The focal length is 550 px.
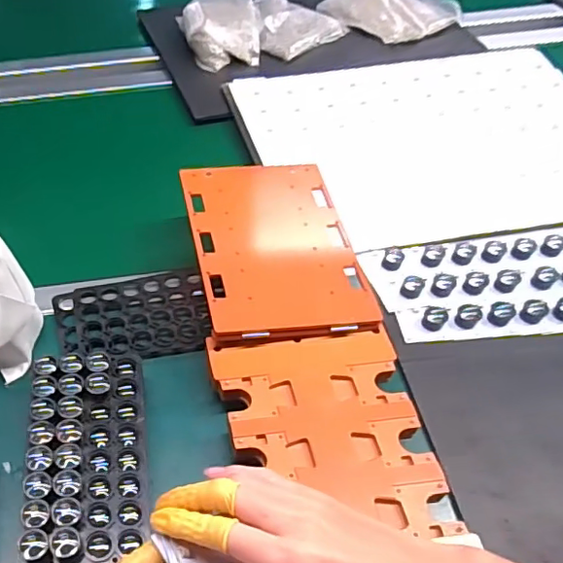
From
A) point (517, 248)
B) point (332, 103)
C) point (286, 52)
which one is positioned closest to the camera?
point (517, 248)

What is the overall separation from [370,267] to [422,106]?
0.322m

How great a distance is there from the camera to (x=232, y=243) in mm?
578

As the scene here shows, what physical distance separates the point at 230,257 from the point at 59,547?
323mm

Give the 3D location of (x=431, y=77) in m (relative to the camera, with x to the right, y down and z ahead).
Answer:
(0.193, -0.272, 0.935)

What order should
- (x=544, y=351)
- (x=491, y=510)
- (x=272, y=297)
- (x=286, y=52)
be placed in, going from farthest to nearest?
(x=286, y=52), (x=544, y=351), (x=272, y=297), (x=491, y=510)

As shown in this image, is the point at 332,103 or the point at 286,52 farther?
the point at 286,52

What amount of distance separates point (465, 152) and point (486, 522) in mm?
516

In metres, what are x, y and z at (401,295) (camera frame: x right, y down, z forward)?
(0.117, 0.023, 0.632)

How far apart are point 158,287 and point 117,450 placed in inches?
8.72

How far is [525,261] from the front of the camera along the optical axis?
68.5 centimetres

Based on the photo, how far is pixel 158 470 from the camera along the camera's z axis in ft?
1.514

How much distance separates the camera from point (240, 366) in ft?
1.637

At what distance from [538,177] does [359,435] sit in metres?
0.475

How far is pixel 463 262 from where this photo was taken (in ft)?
2.208

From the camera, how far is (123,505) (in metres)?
0.384

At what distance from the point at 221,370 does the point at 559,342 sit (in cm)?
33.9

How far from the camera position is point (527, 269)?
675 mm

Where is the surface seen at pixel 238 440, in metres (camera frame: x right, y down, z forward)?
(-0.037, 0.135, 0.445)

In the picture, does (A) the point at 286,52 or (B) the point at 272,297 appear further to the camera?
(A) the point at 286,52

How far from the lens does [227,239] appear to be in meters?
0.580

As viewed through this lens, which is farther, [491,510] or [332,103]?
[332,103]

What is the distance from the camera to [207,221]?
1.946 ft
